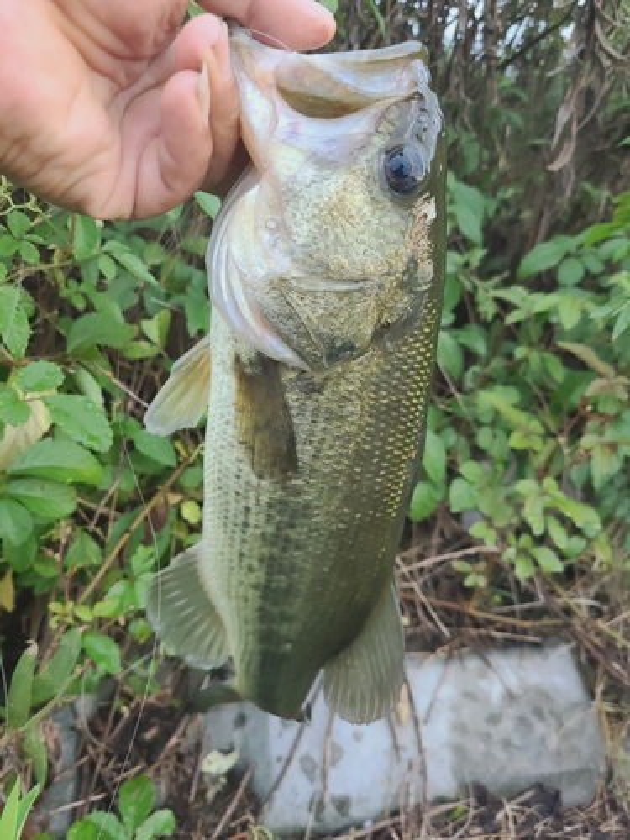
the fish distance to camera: 34 cm
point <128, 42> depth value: 32 cm
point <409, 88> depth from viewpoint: 32 cm
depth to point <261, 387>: 35 cm
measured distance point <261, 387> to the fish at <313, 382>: 2 cm
